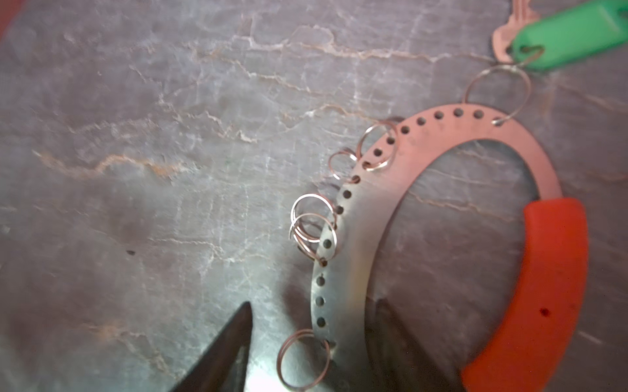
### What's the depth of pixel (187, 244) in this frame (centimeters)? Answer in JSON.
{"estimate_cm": 13.5}

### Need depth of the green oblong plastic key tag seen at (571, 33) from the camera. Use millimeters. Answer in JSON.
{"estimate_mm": 97}

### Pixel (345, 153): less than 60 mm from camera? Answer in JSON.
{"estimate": false}

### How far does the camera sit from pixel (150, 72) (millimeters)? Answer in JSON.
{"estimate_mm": 181}

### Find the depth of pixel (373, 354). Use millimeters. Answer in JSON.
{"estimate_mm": 95}

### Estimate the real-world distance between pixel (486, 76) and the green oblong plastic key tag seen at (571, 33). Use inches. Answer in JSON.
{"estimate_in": 1.3}

